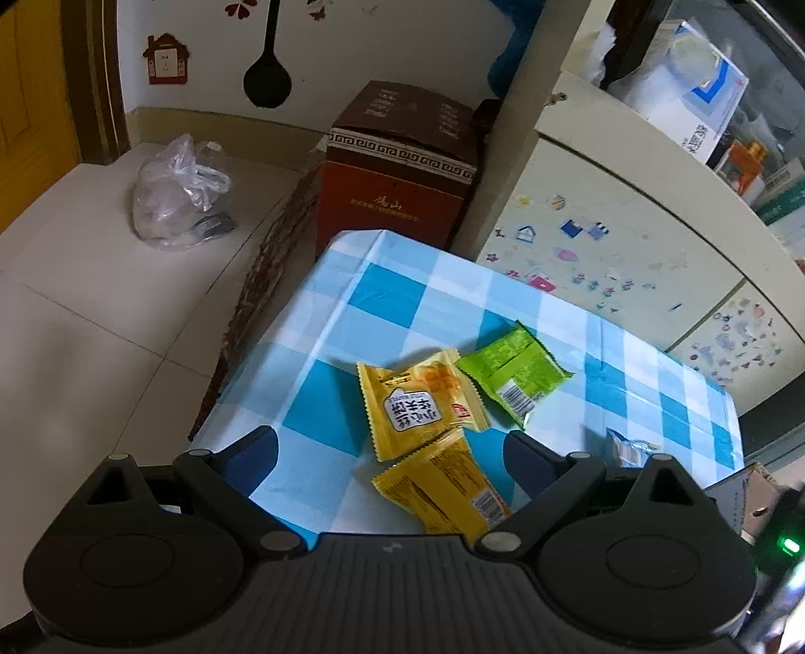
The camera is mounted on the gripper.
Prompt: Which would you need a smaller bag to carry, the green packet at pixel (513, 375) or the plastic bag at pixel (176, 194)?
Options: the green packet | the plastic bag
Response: the green packet

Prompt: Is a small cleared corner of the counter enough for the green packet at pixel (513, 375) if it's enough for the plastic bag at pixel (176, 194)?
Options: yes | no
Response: yes

